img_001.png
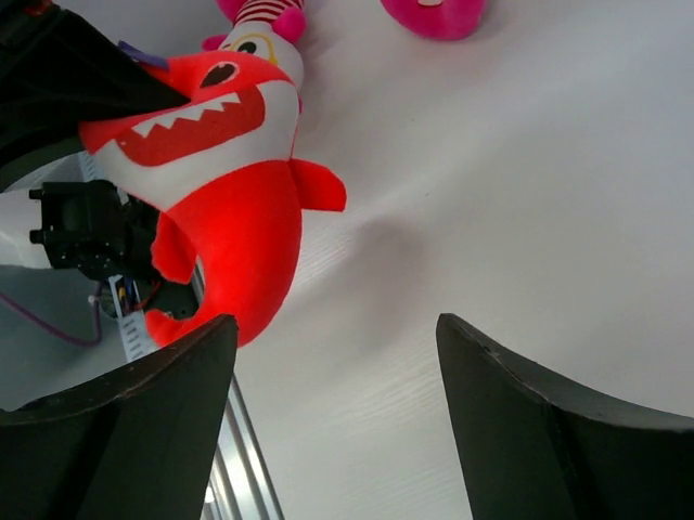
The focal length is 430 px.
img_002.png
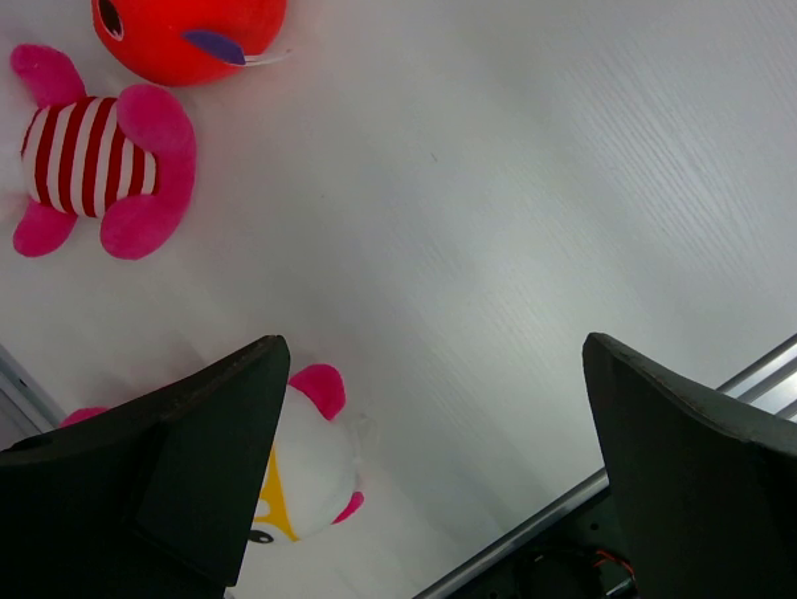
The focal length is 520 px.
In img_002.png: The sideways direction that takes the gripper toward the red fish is left.
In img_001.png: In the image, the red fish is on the left.
